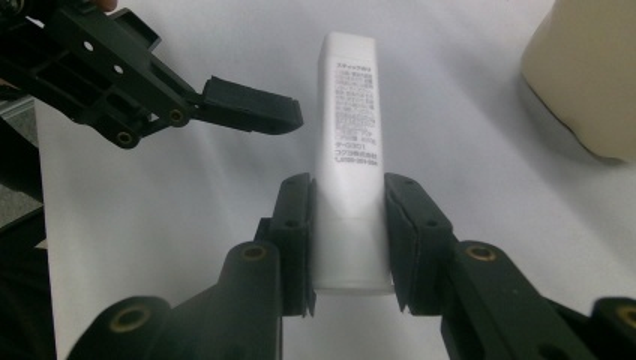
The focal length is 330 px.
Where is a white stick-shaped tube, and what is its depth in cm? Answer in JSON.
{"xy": [350, 251], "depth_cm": 7.5}
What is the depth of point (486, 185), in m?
0.164
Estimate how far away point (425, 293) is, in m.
0.071
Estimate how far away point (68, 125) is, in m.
0.207
